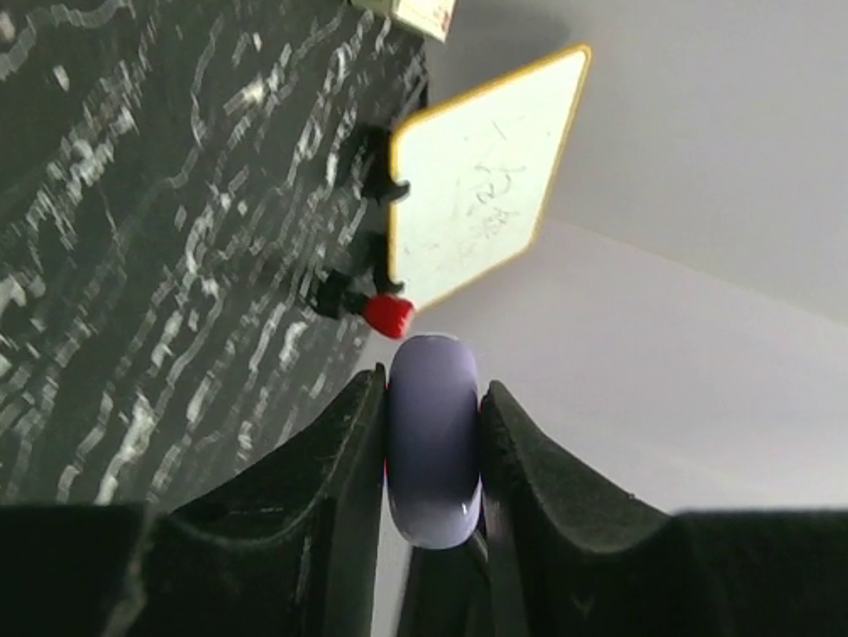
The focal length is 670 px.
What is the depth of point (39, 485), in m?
0.281
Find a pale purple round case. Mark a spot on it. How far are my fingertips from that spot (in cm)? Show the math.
Where the fingertips would meet: pixel (431, 390), depth ~ 14.9 cm
Pale purple round case: pixel (435, 492), depth ~ 12.7 cm
Forward = object depth - fingertip depth = 12.7 - 14.9 = -2.2 cm
Right of the fingertips ~ 0.1 cm
Down from the fingertips ~ 1.7 cm
Straight-line distance = sqrt(forward**2 + right**2 + down**2) = sqrt((-2.2)**2 + 0.1**2 + 1.7**2) = 2.8 cm
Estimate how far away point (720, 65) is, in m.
0.544
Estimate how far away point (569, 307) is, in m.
0.824
